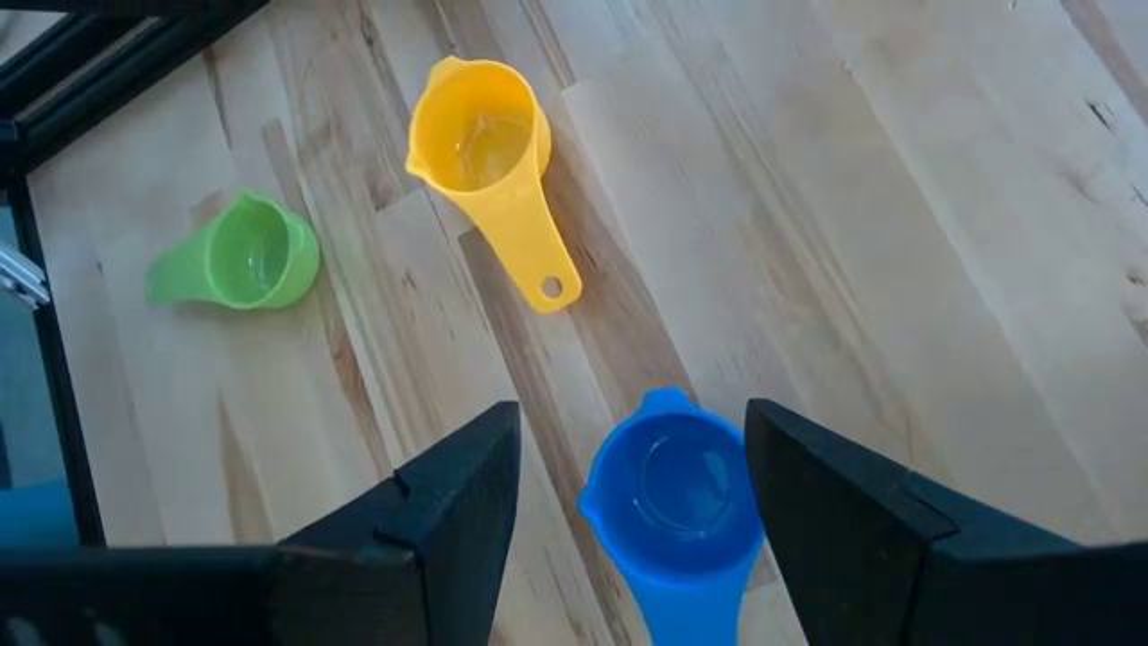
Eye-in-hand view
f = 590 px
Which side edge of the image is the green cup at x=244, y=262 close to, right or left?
left

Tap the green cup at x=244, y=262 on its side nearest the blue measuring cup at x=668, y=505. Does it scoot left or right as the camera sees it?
left

